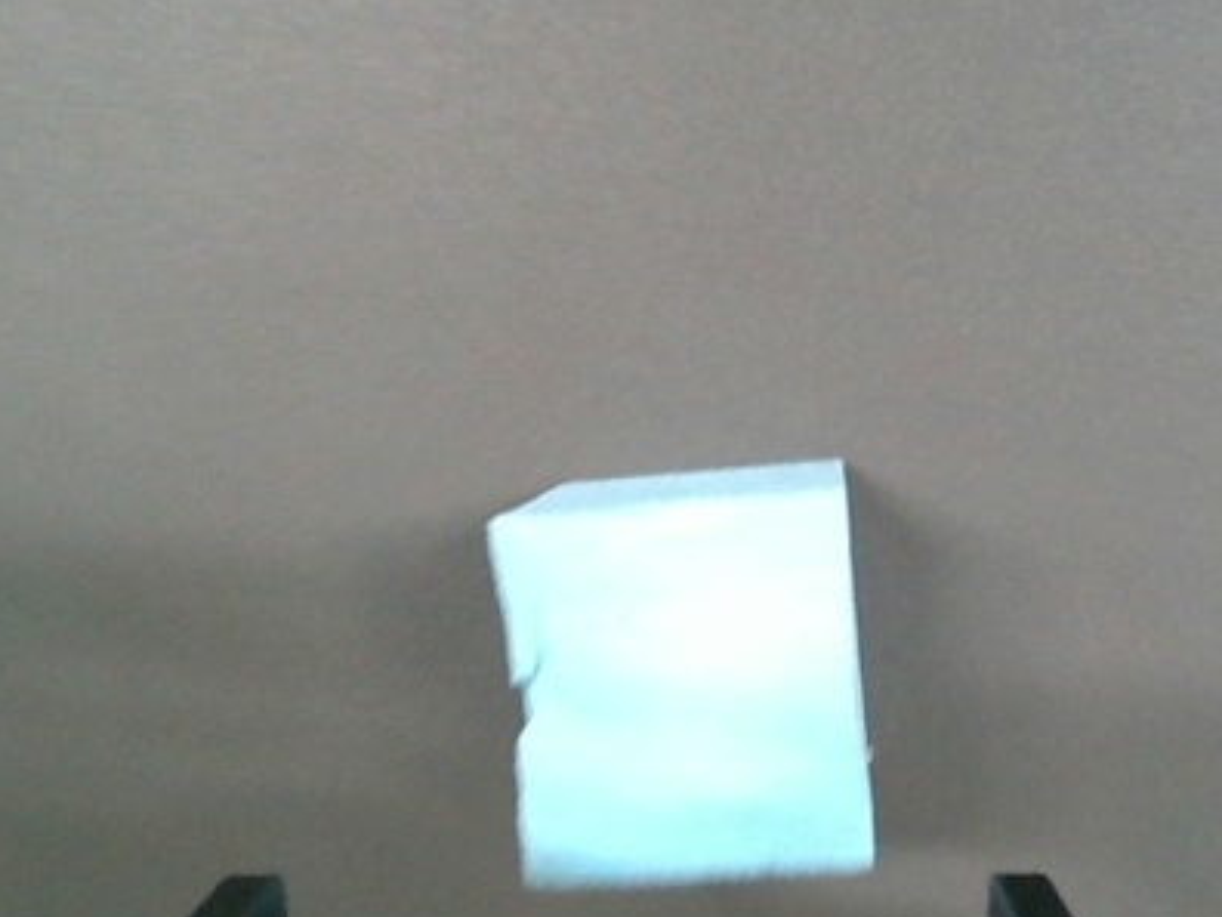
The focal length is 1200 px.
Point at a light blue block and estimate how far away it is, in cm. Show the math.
Position in the image: (680, 606)
Endpoints: (522, 691), (854, 665)
Size in pixels = √((854 - 522)² + (691 - 665)²) = 333 px
Actual size ≈ 5.5 cm
Depth = focal length × actual size / size in pixels = 1200 × 5.5 / 333 = 19.8 cm
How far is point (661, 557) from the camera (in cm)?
19.7
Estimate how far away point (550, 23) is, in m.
0.235
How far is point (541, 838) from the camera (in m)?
0.200
